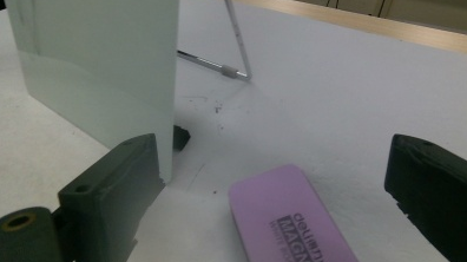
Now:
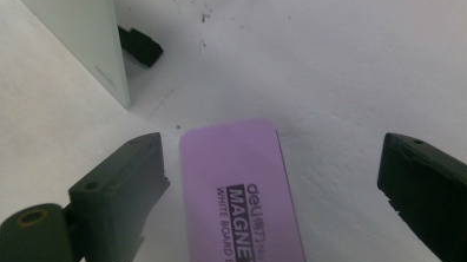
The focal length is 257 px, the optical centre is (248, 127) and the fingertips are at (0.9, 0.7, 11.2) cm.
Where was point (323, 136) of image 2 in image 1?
[335, 177]
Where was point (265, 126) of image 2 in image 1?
[293, 170]
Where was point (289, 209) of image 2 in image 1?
[333, 227]
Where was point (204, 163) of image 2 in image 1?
[253, 205]
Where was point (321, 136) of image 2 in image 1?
[333, 178]
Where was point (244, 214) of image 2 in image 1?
[298, 239]
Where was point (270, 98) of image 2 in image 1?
[284, 157]
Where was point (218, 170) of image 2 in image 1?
[266, 208]
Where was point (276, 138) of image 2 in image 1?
[304, 177]
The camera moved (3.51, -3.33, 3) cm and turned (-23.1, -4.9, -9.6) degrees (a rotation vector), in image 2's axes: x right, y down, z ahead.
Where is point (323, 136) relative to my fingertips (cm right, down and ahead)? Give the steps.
Match in image 1: (335, 177)
Lens distortion: small
Without the rotation = (335, 177) rotated by (23.1, 4.9, 9.6) degrees = (359, 89)
Disparity in y = 89 - 136 = -47 px
Pixels from centre = 89 - 127 = -38 px
Depth = (focal length * move down - pixels from centre * move ahead) / disparity = (257 * (-3.33) - (-38) * 3) / (-47) = (-855.81 - (-114)) / (-47) = -741.81 / (-47) = 15.8 cm
Right of the camera = (x - centre x) * depth / focal length = (323 - 248) * 15.8 / 257 = 4.6 cm
Down from the camera = (y - centre y) * depth / focal length = (136 - 127) * 15.8 / 257 = 0.6 cm
From the fingertips = (right, down, depth) - fingertips = (4.6, 0.6, 15.8) - (0.9, 0.7, 11.2) = (3.7, -0.1, 4.6) cm
Between the fingers? no
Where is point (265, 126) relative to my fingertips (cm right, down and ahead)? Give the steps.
Match in image 1: (293, 170)
Lens distortion: small
Without the rotation = (293, 170) rotated by (23.1, 4.9, 9.6) degrees = (318, 74)
Disparity in x = 318 - 265 = 53 px
Pixels from centre = 318 - 248 = 70 px
Depth = (focal length * move right - pixels from centre * move ahead) / disparity = (257 * 3.51 - 70 * 3) / 53 = (902.07 - 210) / 53 = 692.07 / 53 = 13.1 cm
Right of the camera = (x - centre x) * depth / focal length = (265 - 248) * 13.1 / 257 = 0.9 cm
Down from the camera = (y - centre y) * depth / focal length = (126 - 127) * 13.1 / 257 = -0.1 cm
From the fingertips = (right, down, depth) - fingertips = (0.9, -0.1, 13.1) - (0.9, 0.7, 11.2) = (0.0, -0.8, 1.9) cm
Between the fingers? no
